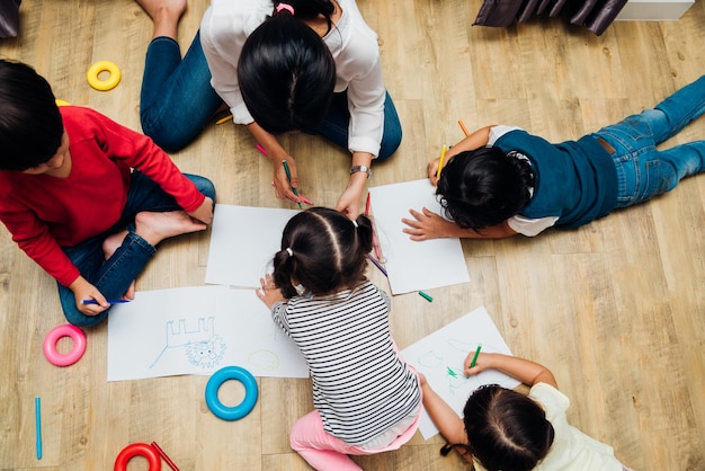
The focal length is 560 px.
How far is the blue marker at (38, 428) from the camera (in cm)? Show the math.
Edge pixels: (37, 396), (39, 460)
True size across the line of sight ≈ 12.6 cm
Size in pixels = √((39 − 37)² + (460 − 396)²) = 64 px
Distance from the camera = focal length × true size / size in pixels = 560 × 12.6 / 64 = 110.2 cm
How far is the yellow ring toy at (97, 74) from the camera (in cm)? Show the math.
Edge pixels: (86, 76), (121, 76)
True size across the line of sight ≈ 8.0 cm
Size in pixels = 121 − 86 = 35 px
Distance from the camera = focal length × true size / size in pixels = 560 × 8.0 / 35 = 128.0 cm
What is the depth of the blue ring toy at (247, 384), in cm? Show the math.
Edge pixels: (231, 365), (231, 421)
True size across the line of sight ≈ 11.2 cm
Size in pixels = 421 − 365 = 56 px
Distance from the camera = focal length × true size / size in pixels = 560 × 11.2 / 56 = 112.0 cm
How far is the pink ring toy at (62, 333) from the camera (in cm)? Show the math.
Edge pixels: (42, 346), (86, 346)
True size across the line of sight ≈ 9.0 cm
Size in pixels = 86 − 42 = 44 px
Distance from the camera = focal length × true size / size in pixels = 560 × 9.0 / 44 = 114.5 cm
